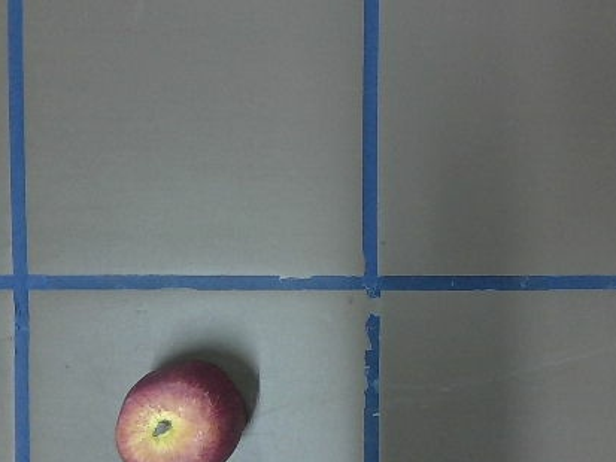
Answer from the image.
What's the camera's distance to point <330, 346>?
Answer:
About 47.2 centimeters
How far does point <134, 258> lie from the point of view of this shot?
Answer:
About 47.8 centimeters
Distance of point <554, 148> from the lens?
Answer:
About 45.8 centimeters
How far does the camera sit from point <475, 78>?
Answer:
About 46.0 centimeters
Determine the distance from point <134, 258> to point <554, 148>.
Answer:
About 29.3 centimeters
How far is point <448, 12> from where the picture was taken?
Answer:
About 46.0 centimeters
